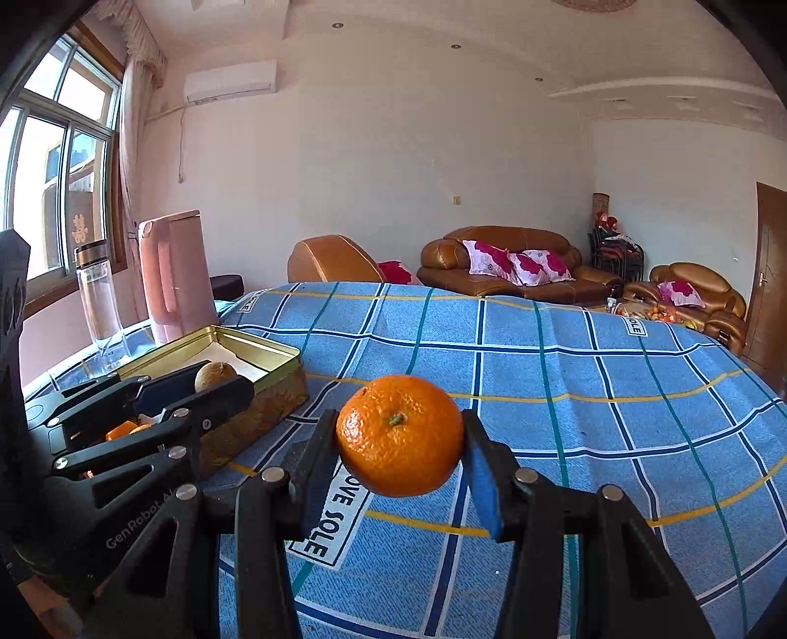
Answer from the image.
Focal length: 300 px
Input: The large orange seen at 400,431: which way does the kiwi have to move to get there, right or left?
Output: Right.
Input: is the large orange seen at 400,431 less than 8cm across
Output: Yes.
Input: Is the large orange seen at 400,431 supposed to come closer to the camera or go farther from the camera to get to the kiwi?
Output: Farther.
